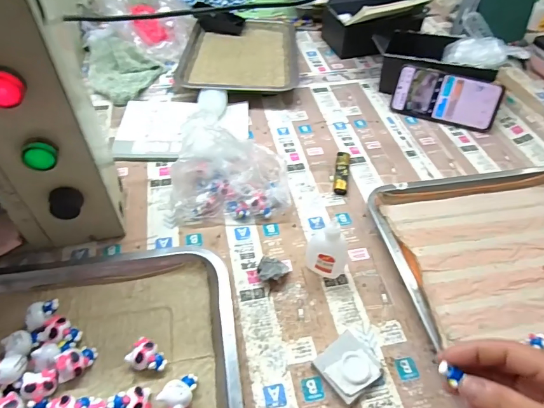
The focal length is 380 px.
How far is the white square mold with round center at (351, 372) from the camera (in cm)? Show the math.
Edge pixels: (330, 344), (369, 387)
True size across the view: about 5.5 cm
Size in the image = sqrt((369 - 330)^2 + (387 - 344)^2) = 58 px
Distance = focal length * true size / size in the image = 380 * 5.5 / 58 = 36.0 cm
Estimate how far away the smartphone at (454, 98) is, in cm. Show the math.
Edge pixels: (395, 87), (498, 110)
True size across the view: about 17.3 cm
Size in the image = sqrt((498 - 395)^2 + (110 - 87)^2) = 106 px
Distance = focal length * true size / size in the image = 380 * 17.3 / 106 = 62.0 cm
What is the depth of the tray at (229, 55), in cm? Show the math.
Edge pixels: (179, 61), (298, 66)
True size across the view: about 23.3 cm
Size in the image = sqrt((298 - 179)^2 + (66 - 61)^2) = 119 px
Distance = focal length * true size / size in the image = 380 * 23.3 / 119 = 74.4 cm
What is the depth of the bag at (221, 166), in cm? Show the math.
Edge pixels: (223, 90), (223, 223)
True size across the view: about 16.7 cm
Size in the image = 223 - 90 = 133 px
Distance = focal length * true size / size in the image = 380 * 16.7 / 133 = 47.7 cm
